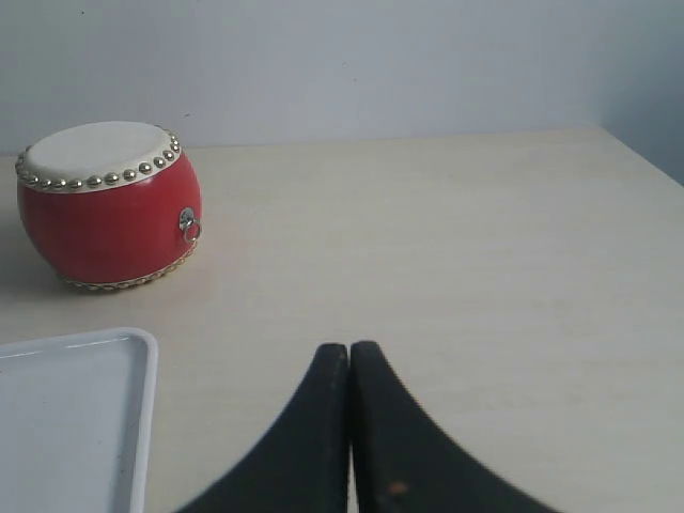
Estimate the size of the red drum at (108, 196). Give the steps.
Actual span ≈ 14.2 cm
Edge pixels: (89, 124), (132, 284)
Apparent span = √((132 − 89)² + (284 − 124)²) = 166 px
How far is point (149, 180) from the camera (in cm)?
39.8
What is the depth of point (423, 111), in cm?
68.2
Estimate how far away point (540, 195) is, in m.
0.563
